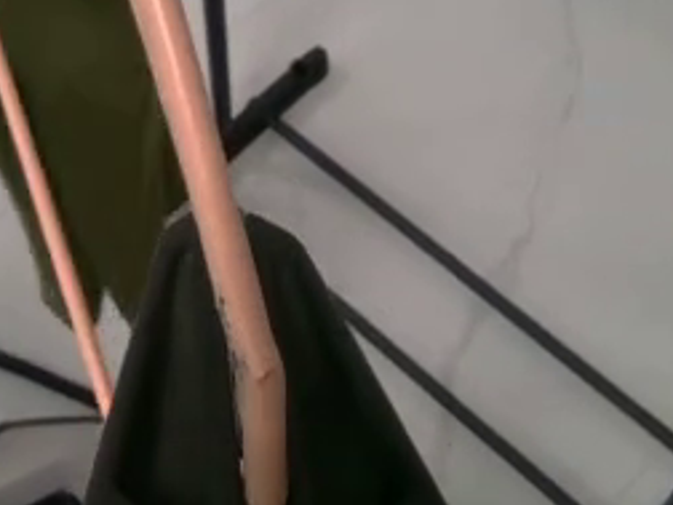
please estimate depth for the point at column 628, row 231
1.25 m.
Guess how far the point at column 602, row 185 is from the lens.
1.28 m.
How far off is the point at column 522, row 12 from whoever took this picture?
1.39 m.
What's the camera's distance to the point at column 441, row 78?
1.33 m.
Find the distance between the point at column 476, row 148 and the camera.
1.29 m.
